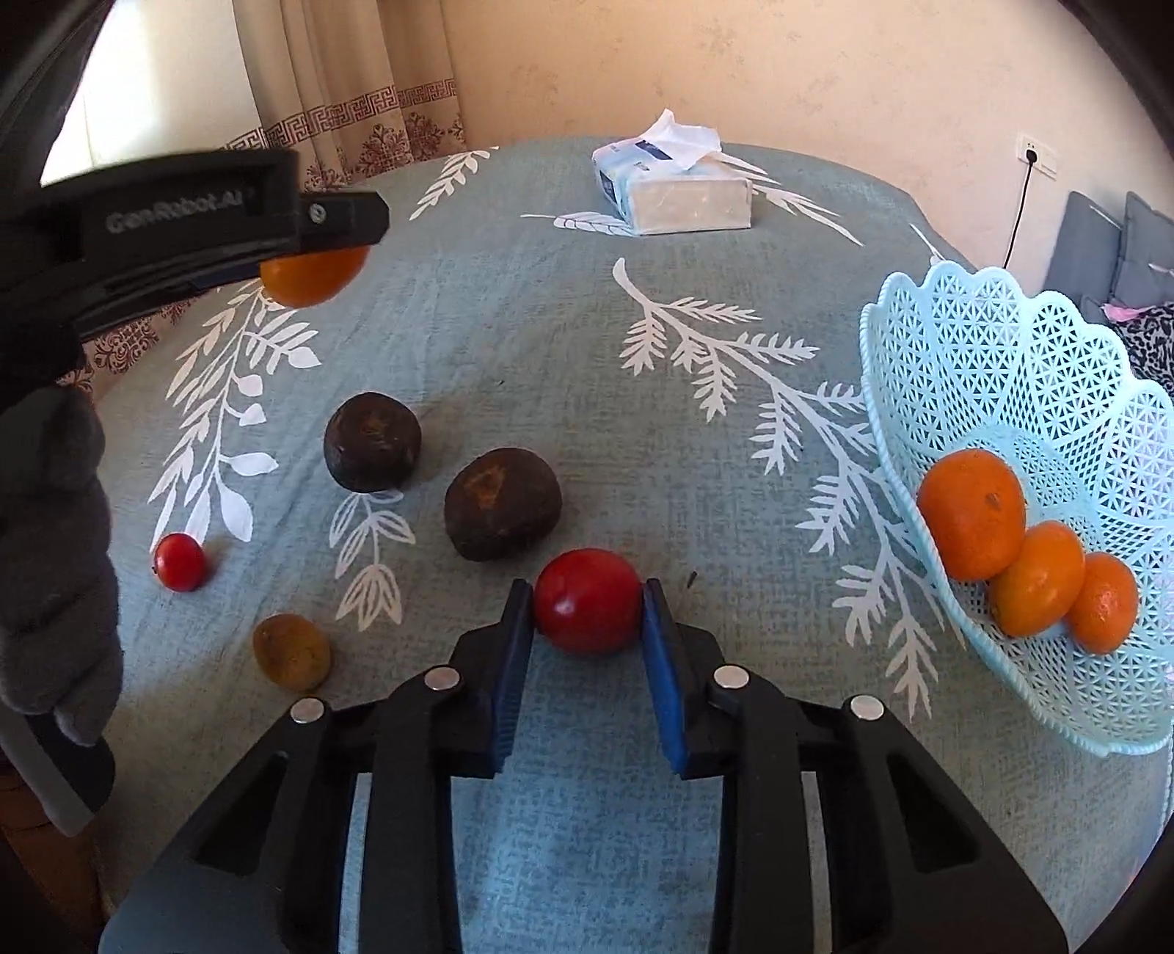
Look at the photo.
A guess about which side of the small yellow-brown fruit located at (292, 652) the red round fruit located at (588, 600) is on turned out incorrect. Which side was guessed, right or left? Left.
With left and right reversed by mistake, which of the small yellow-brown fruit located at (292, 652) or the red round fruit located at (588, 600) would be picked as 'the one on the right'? The small yellow-brown fruit.
